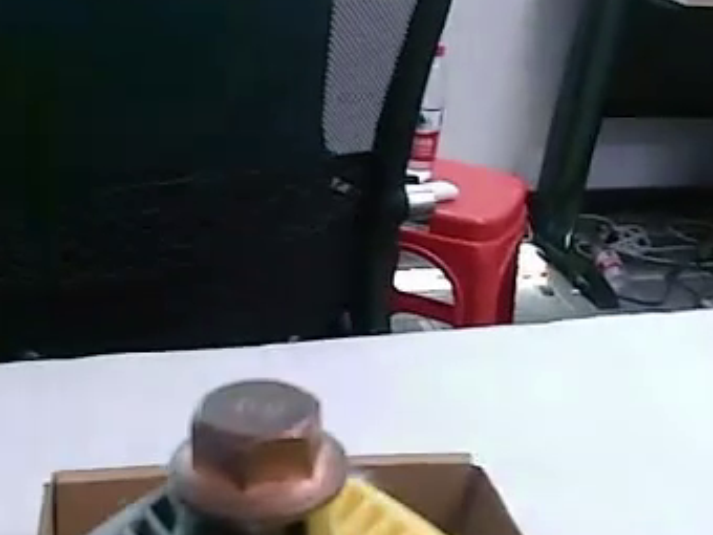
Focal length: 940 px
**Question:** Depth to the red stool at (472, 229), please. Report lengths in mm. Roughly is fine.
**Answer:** 1334

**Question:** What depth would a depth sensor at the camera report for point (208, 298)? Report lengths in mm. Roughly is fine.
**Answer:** 783

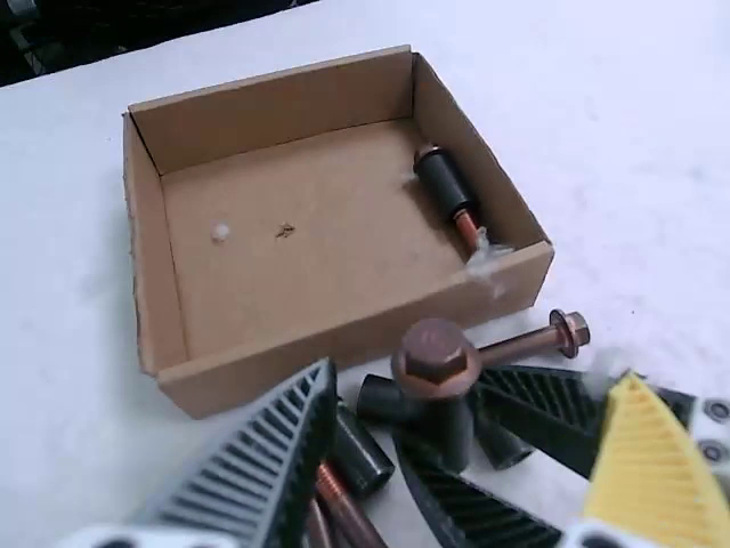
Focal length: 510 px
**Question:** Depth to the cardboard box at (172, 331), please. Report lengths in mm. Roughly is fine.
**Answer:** 214

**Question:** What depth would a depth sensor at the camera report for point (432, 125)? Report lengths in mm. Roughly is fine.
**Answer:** 287

